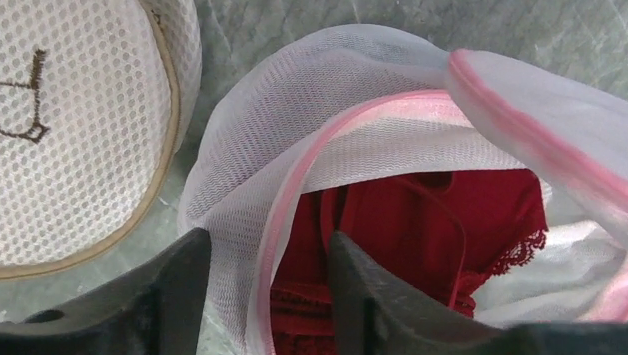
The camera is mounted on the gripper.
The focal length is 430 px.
> What's the distance to the spot at (x=212, y=14) from the camera position?
a: 8.6 inches b: 3.9 inches c: 1.8 inches
a
> What's the distance to the spot at (x=216, y=184) from the camera position?
a: 3.1 inches b: 6.3 inches
b
> What's the distance to the spot at (x=330, y=149) from the camera position?
a: 12.2 inches b: 5.9 inches
b
